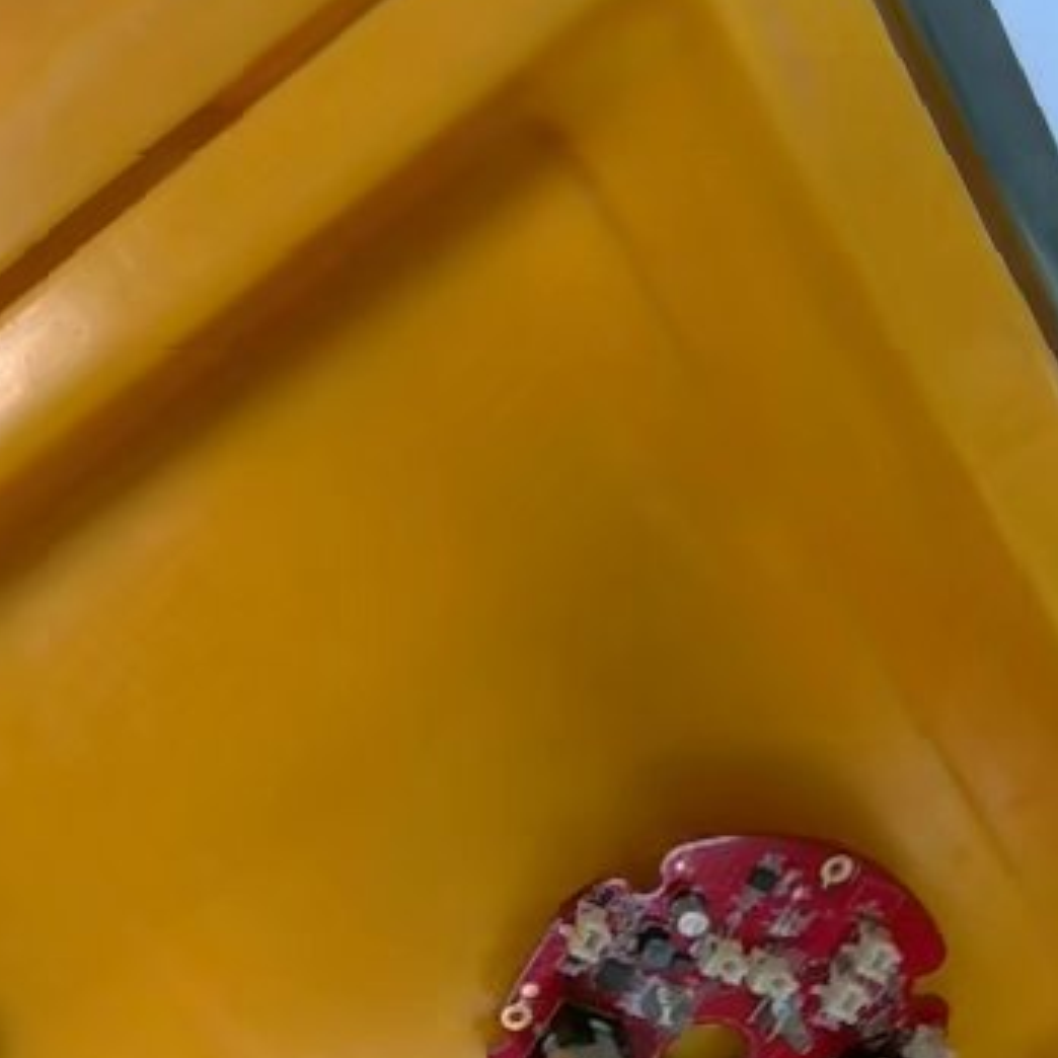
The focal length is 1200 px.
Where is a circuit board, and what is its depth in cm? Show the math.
Pixel: (791, 965)
Opposite edges: (493, 1042), (921, 981)
Apparent size = √((921 - 493)² + (1042 - 981)²) = 432 px
Physical size ≈ 8.8 cm
Distance from the camera = focal length · physical size / apparent size = 1200 · 8.8 / 432 = 24.4 cm
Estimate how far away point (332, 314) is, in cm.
20.6
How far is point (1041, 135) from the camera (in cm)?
20.7
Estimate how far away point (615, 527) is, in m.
0.221
